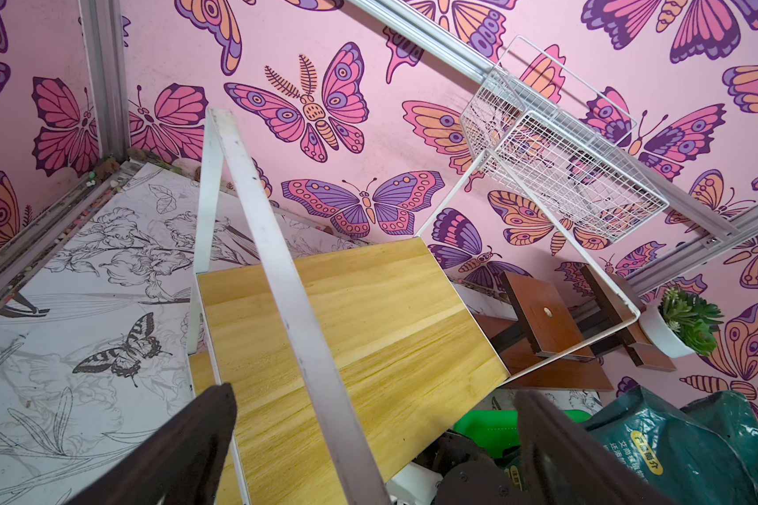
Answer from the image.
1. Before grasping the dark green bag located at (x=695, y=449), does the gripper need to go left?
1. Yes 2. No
2.
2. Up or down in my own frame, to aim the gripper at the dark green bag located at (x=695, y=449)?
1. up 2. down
2.
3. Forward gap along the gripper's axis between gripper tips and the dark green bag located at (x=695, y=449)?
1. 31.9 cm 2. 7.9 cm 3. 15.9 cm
2.
